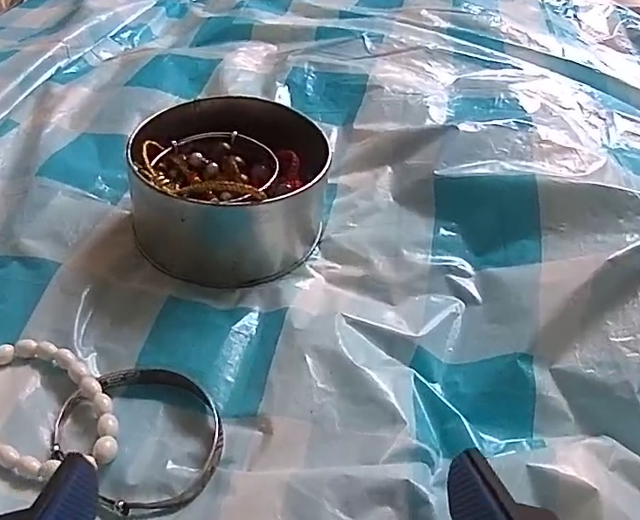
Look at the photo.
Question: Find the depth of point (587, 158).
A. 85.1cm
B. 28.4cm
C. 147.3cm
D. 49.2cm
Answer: B

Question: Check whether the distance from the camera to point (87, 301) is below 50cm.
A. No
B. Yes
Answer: B

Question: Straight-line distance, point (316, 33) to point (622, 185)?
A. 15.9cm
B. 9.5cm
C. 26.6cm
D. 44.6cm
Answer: C

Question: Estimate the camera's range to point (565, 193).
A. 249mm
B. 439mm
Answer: A

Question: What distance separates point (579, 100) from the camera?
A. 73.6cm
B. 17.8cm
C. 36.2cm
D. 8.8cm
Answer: C

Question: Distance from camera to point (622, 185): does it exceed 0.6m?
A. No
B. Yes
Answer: A

